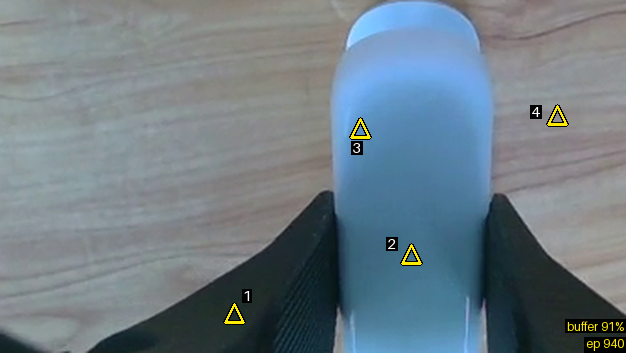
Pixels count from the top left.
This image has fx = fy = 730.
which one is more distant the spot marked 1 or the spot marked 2 That's the spot marked 2.
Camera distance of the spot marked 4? I'd estimate 16.9 cm.
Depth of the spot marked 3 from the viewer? Somewhere near 12.1 cm.
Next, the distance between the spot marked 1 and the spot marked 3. Looks like 4.3 cm.
